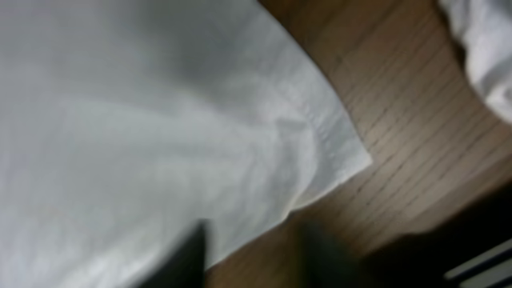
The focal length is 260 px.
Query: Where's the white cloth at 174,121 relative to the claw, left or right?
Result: Left, that's it.
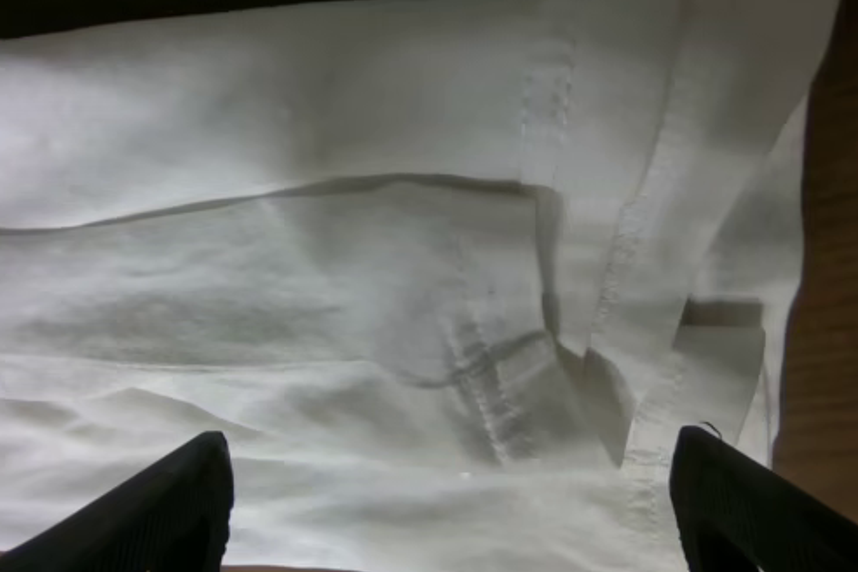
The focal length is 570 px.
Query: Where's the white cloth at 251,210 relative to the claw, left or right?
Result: Left, that's it.
